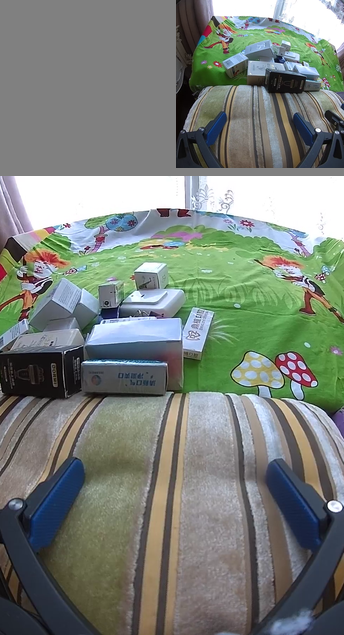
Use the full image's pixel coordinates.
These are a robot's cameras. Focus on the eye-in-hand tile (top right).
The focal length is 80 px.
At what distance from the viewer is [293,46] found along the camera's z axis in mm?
387

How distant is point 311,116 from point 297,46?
412 mm

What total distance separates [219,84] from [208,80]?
3.8cm

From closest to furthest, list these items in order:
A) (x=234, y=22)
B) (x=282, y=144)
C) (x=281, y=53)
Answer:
1. (x=282, y=144)
2. (x=281, y=53)
3. (x=234, y=22)

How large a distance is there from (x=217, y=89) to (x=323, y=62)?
1.808 ft

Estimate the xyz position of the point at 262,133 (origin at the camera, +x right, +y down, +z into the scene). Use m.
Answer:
(0.003, 0.059, 0.082)

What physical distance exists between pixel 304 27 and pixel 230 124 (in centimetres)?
91.7

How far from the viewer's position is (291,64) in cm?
23.0

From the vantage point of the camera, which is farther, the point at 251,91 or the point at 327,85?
the point at 327,85

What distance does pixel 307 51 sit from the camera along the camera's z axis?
15.21 inches

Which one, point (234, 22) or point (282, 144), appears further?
point (234, 22)

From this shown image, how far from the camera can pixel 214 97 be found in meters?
0.128

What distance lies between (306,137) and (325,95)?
159mm

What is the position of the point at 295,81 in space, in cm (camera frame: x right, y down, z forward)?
(7.0, -0.6, 14.8)

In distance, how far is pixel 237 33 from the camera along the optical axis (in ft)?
1.296

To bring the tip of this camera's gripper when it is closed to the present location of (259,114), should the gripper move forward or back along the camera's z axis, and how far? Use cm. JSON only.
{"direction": "back", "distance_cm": 2.3}

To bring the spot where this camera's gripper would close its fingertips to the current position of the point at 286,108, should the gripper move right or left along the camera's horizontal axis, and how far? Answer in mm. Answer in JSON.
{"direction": "right", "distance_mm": 42}

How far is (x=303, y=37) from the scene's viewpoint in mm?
507

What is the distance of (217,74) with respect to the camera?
0.688 ft

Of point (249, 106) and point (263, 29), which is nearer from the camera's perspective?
point (249, 106)

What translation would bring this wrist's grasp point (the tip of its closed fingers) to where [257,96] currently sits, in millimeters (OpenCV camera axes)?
(-4, -22, 5)

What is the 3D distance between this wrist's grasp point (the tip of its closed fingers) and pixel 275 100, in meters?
0.032

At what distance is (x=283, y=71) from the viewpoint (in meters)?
0.154

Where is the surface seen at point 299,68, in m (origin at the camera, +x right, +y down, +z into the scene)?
(0.106, -0.042, 0.191)

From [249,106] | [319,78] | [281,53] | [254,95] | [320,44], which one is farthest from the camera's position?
[320,44]

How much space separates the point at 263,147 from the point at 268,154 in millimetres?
10

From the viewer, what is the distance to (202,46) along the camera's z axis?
0.229 meters
